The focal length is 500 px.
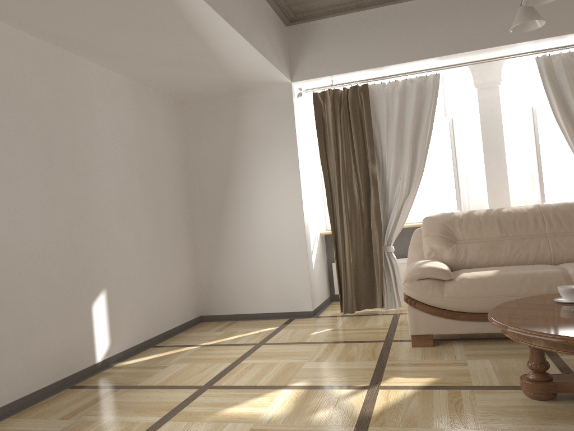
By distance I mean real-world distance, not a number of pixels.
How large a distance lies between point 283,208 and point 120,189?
1.59 meters

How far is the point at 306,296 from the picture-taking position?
485cm

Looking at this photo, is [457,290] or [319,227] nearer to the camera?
[457,290]

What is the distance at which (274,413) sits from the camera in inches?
96.7

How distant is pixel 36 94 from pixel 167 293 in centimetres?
208

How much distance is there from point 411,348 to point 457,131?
9.50ft

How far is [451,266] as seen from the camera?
3.83 meters

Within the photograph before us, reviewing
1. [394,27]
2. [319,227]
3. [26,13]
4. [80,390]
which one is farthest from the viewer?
[319,227]

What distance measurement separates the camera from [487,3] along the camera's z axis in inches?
172

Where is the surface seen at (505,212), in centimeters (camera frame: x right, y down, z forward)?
(172, -2, 391)

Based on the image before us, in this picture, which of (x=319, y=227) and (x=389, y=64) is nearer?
(x=389, y=64)

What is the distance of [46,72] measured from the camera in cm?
334

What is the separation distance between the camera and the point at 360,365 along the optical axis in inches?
123

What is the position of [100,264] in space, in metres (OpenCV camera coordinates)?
(-1.39, 0.36, 3.69)

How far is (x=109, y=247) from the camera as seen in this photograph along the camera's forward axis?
3816 mm

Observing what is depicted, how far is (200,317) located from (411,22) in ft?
11.6

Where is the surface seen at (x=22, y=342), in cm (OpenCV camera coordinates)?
(-156, 75, 294)

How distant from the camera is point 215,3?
3154 mm

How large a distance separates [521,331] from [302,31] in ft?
12.0

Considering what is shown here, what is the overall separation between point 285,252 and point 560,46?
3.06 meters

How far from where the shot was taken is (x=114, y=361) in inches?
147

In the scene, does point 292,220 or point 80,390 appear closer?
point 80,390

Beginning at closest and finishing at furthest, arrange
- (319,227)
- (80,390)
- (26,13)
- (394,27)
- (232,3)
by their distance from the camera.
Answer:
1. (26,13)
2. (80,390)
3. (232,3)
4. (394,27)
5. (319,227)
